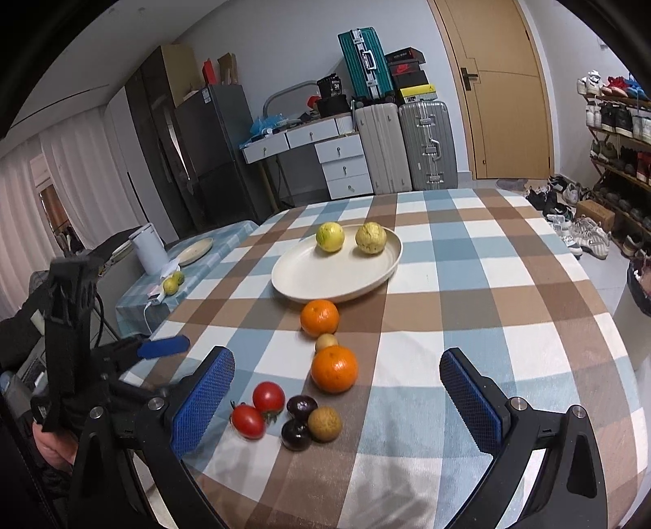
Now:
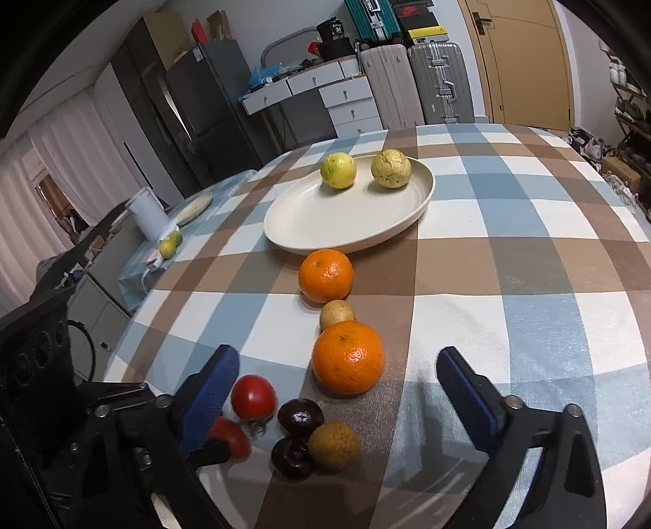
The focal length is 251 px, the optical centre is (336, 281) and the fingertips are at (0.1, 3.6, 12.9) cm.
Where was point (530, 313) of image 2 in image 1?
[465, 342]
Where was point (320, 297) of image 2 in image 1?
[316, 332]
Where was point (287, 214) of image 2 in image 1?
[289, 271]
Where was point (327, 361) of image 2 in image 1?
[321, 368]
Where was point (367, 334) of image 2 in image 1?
[347, 353]
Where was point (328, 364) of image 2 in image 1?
[322, 370]
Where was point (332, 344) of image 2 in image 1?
[325, 358]
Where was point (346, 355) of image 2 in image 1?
[334, 363]
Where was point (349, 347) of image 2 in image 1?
[336, 359]
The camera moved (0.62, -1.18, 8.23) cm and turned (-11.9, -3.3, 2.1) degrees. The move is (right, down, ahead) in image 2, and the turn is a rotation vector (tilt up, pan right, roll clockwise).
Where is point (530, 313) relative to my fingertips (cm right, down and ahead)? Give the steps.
In image 1: (465, 342)
Lens distortion: too large to triangulate
Estimated depth ≈ 12.9 cm
Right of the camera ≈ 12.9 cm
Down from the camera ≈ 2.1 cm
From the fingertips = (right, down, depth) - fingertips = (12.9, 2.1, 12.9) - (0.1, 3.6, 12.9) = (12.8, -1.5, 0.0) cm
Between the fingers? no
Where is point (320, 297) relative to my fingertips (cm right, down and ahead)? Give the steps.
In image 1: (316, 332)
Lens distortion: small
With the camera's turn undone = (316, 332) rotated by (11.9, 3.3, -2.1) degrees = (332, 280)
Parallax in y = 280 - 297 = -17 px
Pixels from centre = 280 - 281 = -1 px
Depth = (focal length × move down - pixels from centre × move ahead) / parallax = (251 × (-1.18) - (-1) × 8.23) / (-17) = (-296.18 - (-8.23)) / (-17) = -287.95 / (-17) = 16.9 cm
Right of the camera = (x - centre x) × depth / focal length = (320 - 336) × 16.9 / 251 = -1.1 cm
Down from the camera = (y - centre y) × depth / focal length = (297 - 281) × 16.9 / 251 = 1.1 cm
From the fingertips = (right, down, depth) - fingertips = (-1.1, 1.1, 16.9) - (0.1, 3.6, 12.9) = (-1.2, -2.5, 4.0) cm
Between the fingers? no
